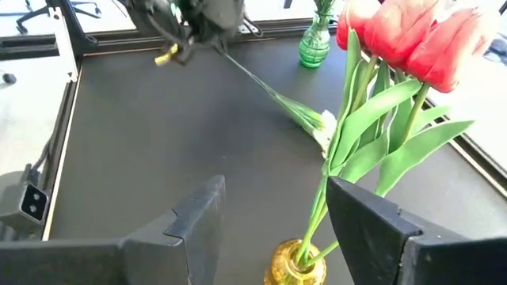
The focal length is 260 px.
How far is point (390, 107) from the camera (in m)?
0.149
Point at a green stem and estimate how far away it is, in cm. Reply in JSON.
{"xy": [423, 92], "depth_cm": 13.9}
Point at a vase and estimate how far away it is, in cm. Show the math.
Position in the image: (314, 43)
Endpoints: (301, 39), (329, 40)
Apparent size = √((329 - 301)² + (40 - 39)²) = 28 px
True size ≈ 6.6 cm
Depth = focal length · true size / apparent size = 260 · 6.6 / 28 = 61.3 cm
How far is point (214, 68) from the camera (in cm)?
62.7
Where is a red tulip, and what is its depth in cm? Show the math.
Position in the image: (458, 39)
Endpoints: (435, 28), (471, 57)
Apparent size = √((471 - 435)² + (57 - 28)²) = 46 px
True size ≈ 2.2 cm
Depth = focal length · true size / apparent size = 260 · 2.2 / 46 = 12.4 cm
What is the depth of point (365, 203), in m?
0.079
